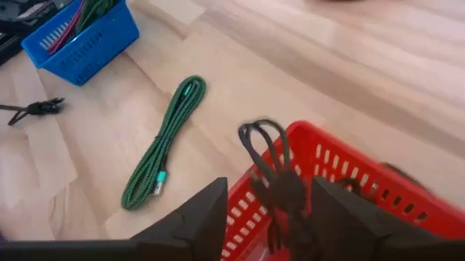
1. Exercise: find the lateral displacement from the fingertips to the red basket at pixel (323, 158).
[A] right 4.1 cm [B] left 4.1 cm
[A]
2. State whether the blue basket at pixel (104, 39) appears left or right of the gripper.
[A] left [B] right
[A]
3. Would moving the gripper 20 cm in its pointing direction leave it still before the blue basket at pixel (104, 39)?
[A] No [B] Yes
[B]
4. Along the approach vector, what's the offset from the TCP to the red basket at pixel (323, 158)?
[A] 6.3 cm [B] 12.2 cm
[A]
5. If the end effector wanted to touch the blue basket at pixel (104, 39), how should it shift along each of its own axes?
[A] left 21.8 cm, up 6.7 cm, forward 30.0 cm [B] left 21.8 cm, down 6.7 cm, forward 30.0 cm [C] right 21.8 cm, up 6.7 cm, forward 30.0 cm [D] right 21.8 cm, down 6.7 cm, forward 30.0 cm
[A]
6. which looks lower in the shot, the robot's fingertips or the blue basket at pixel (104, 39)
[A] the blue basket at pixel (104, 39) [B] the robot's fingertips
[B]
